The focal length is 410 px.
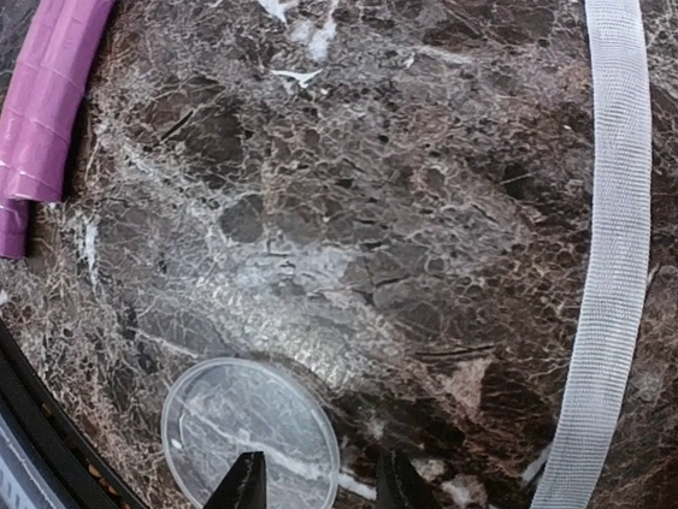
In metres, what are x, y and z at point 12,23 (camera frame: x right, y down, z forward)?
(-0.239, -0.174, 0.205)

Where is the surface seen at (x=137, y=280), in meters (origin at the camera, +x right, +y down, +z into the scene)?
(-0.076, 0.010, 0.144)

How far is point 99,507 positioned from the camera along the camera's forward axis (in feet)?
0.50

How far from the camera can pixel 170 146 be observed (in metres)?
0.14

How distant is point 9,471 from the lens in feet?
0.57

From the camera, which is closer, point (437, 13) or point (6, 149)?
point (437, 13)

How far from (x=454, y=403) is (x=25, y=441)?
0.749 ft

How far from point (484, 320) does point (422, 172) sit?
4.5cm

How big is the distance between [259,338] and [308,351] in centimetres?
1.7

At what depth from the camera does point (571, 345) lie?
0.10 metres

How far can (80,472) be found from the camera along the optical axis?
0.15 metres

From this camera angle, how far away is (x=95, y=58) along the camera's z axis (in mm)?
163

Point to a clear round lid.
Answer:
(249, 447)

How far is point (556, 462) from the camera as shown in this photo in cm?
9.6

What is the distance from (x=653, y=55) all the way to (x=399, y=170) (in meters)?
0.09

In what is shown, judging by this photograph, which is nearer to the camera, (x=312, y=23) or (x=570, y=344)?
(x=570, y=344)

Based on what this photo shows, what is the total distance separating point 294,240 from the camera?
0.12 metres

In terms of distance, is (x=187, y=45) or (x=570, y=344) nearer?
(x=570, y=344)
